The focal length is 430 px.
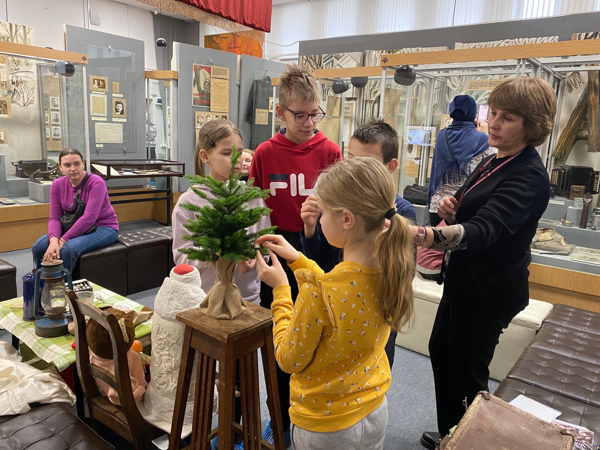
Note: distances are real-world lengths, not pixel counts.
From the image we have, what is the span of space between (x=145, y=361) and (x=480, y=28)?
5.09 m

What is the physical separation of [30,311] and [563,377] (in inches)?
111

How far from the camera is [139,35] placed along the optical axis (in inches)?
428

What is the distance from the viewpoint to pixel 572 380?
2.06m

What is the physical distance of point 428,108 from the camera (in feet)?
13.6

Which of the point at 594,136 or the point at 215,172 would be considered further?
the point at 594,136

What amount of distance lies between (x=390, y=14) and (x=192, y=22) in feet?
19.0

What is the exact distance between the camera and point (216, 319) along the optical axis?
140 centimetres

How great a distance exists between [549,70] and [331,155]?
2.50 meters

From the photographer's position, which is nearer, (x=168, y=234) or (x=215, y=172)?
(x=215, y=172)

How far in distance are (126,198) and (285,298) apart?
6.38 m

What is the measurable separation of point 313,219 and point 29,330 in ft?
5.81

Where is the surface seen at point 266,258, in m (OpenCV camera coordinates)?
(-0.12, 0.12, 1.48)

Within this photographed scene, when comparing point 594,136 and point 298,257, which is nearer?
point 298,257

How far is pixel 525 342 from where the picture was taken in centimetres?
283

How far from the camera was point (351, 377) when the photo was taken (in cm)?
121

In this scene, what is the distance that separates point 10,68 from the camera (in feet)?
17.7

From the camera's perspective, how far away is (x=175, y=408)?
1544mm

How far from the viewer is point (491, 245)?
1.64 metres

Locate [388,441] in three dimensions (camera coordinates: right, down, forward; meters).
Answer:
(0.47, 1.15, 2.27)

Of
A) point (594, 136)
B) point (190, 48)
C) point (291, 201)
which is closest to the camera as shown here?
point (291, 201)

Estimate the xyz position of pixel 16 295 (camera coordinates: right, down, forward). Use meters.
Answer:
(-2.38, 0.59, 3.59)

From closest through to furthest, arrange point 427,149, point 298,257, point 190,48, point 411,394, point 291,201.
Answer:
point 298,257 → point 291,201 → point 411,394 → point 427,149 → point 190,48
